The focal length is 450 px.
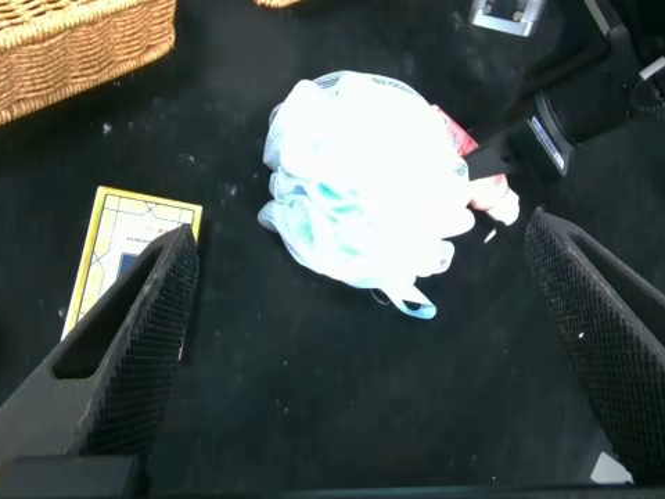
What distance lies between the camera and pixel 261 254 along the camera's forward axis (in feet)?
1.027

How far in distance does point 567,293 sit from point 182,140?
0.278 metres

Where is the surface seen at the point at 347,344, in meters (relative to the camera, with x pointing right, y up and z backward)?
(0.010, -0.067, -0.318)

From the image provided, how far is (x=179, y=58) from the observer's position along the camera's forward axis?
0.330 metres

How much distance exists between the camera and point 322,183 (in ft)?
0.839

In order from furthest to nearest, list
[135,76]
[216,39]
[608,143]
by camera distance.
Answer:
1. [608,143]
2. [216,39]
3. [135,76]

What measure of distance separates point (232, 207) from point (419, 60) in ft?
0.829

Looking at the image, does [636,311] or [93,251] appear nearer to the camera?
[636,311]

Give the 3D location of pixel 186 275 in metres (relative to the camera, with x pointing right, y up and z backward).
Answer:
(-0.038, -0.007, -0.115)

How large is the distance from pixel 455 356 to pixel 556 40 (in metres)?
0.430

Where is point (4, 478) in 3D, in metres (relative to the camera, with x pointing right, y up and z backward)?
(-0.045, -0.031, -0.060)

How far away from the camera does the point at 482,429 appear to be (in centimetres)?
34.2

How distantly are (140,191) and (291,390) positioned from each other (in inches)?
6.44

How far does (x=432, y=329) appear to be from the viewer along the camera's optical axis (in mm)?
351

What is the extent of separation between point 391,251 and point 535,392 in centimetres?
20.3

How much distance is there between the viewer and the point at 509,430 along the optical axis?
0.351 meters

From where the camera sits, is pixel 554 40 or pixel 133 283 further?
pixel 554 40

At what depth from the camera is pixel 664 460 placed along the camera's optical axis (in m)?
0.074

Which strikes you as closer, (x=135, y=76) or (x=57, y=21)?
(x=57, y=21)

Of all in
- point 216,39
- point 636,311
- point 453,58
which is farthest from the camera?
point 453,58

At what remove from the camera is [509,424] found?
13.88 inches

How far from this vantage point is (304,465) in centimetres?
28.1

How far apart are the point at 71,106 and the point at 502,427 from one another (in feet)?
1.269
